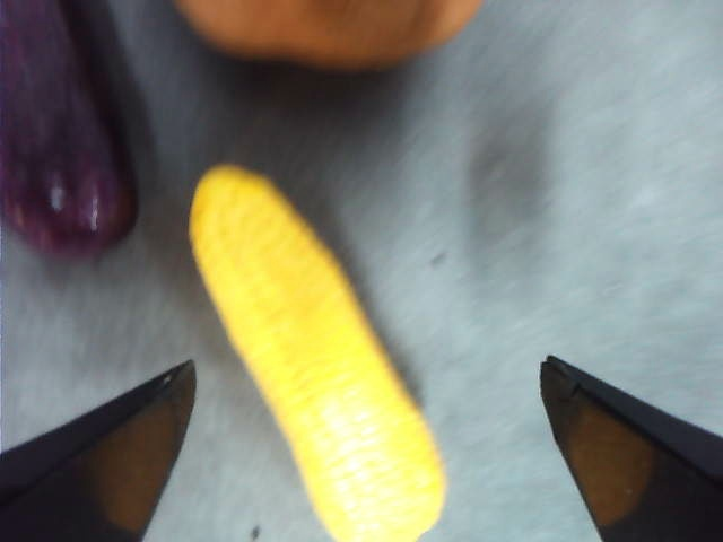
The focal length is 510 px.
(1) Range to the eggplant at [57, 171]? Report lengths in m. Tell me briefly.
Solution: Depth: 0.131 m.
(2) The point at [430, 344]: less than 0.3 m from camera?
Solution: yep
(3) I'd like the distance from the camera to the point at [498, 73]. Report lengths in m. Answer in a sentence.
Solution: It's about 0.199 m away.
